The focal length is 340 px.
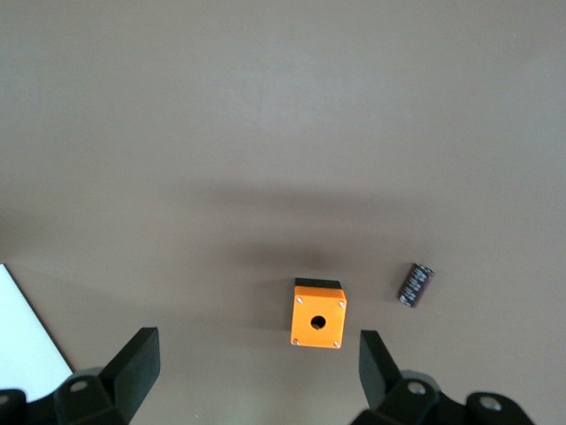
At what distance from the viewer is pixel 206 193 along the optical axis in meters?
0.50

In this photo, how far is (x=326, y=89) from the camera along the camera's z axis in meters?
0.47

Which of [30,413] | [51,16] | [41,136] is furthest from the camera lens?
[41,136]

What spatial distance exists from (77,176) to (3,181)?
11.4 cm

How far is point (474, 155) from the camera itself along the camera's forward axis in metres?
0.48

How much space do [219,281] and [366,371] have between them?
41.8 centimetres

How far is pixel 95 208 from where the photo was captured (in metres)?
0.51

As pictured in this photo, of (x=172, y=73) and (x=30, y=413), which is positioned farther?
(x=172, y=73)

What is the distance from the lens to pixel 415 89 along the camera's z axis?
462 millimetres

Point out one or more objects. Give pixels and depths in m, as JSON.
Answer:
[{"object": "small dark block", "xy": [415, 283], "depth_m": 0.502}]

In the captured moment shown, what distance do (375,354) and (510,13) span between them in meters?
0.51

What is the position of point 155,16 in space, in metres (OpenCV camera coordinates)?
(-0.172, -0.261, 0.449)

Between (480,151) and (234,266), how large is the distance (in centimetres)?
39.4

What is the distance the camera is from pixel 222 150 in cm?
48.7

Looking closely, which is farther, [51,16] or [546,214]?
[546,214]

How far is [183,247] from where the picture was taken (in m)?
0.52

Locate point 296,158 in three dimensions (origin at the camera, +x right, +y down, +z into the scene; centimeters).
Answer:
(1.6, -7.8, 48.7)

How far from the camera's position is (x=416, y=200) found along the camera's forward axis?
0.50 m
